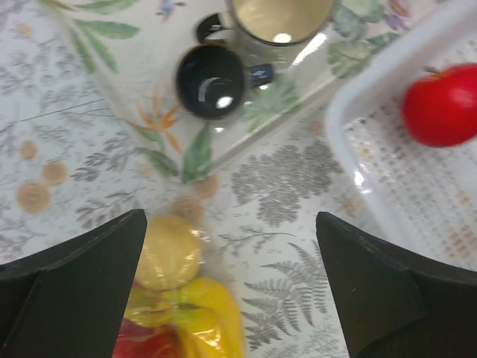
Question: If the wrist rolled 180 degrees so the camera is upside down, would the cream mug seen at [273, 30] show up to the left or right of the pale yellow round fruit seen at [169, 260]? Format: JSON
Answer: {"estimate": "left"}

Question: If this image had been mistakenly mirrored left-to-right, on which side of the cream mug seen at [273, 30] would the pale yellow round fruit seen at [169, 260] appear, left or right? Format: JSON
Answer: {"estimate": "right"}

